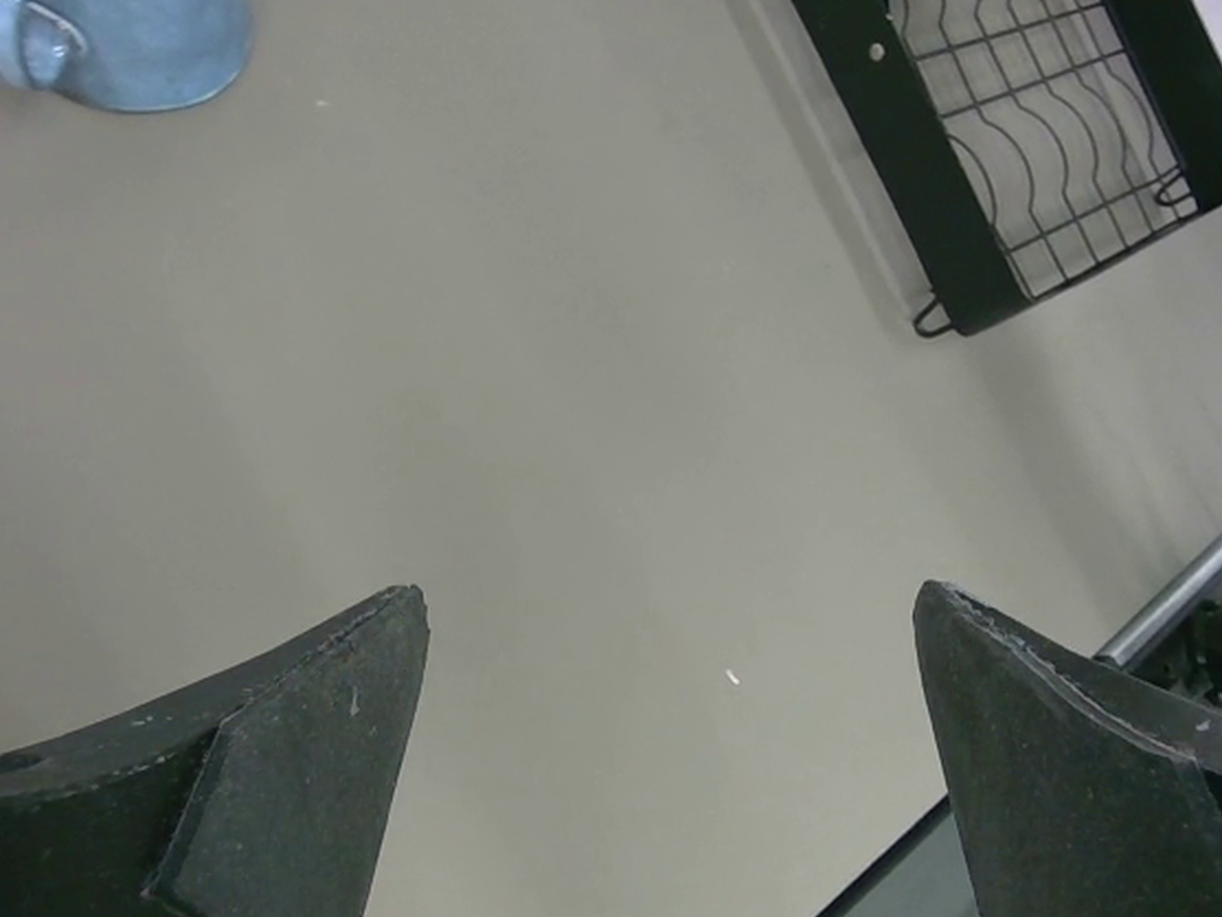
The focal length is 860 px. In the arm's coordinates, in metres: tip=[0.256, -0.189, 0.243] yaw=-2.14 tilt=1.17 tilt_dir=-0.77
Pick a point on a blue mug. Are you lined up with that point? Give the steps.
Blue mug: pixel (117, 38)
Where the gripper would land if lowered vertically: (441, 668)
Error right in the picture ≈ -0.138 m
Error up in the picture ≈ 0.212 m
Picture right, in the arm's axes = (cos(yaw), sin(yaw)) = (cos(-2.14), sin(-2.14)) = (-0.539, -0.842)
Picture up, in the arm's axes = (-sin(yaw), cos(yaw)) = (0.842, -0.539)
Move = error right × picture right + error up × picture up = -0.138 × (-0.539, -0.842) + 0.212 × (0.842, -0.539) = (0.253, 0.002) m
New position = tip + move = (0.256, -0.189) + (0.253, 0.002) = (0.509, -0.187) m
Length of the move = √(0.253² + 0.002²) = 0.253 m
Lined up (within 0.02 m)? 0.253 ≥ 0.02, so no
